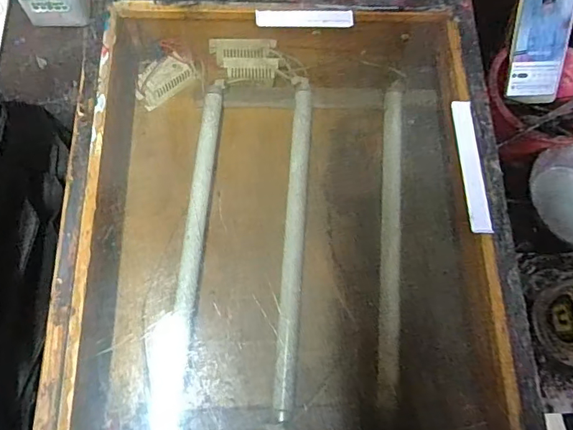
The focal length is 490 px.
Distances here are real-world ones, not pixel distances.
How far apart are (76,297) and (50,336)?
0.045m

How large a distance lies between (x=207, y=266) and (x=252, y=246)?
2.60 inches

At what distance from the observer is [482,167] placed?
59.3 centimetres

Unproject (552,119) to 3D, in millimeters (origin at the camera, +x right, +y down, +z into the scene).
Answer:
(329, -122, 642)

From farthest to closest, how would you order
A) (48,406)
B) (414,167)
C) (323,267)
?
(414,167) → (323,267) → (48,406)

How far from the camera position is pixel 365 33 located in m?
0.739

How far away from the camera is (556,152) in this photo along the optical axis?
725mm

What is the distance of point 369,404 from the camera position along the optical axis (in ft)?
1.945

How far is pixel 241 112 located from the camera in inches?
27.93

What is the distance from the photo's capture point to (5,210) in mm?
486

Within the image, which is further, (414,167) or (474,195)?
(414,167)

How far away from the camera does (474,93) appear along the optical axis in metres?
0.621

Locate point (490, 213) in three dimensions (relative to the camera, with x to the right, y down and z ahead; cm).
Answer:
(22.6, -0.4, 57.8)

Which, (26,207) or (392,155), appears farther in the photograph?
(392,155)

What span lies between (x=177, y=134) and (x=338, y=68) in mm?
279

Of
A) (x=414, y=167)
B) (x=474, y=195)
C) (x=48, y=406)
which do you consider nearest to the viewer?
(x=48, y=406)

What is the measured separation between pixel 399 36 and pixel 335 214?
28.5 centimetres

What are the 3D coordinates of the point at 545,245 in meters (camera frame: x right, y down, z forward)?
(0.341, 0.038, 0.696)

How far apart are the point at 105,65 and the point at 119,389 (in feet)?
1.320

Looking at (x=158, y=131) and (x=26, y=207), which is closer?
(x=26, y=207)

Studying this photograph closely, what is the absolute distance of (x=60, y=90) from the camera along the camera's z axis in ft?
2.350

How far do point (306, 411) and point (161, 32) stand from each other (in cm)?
55.1

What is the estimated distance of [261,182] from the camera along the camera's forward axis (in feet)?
2.259
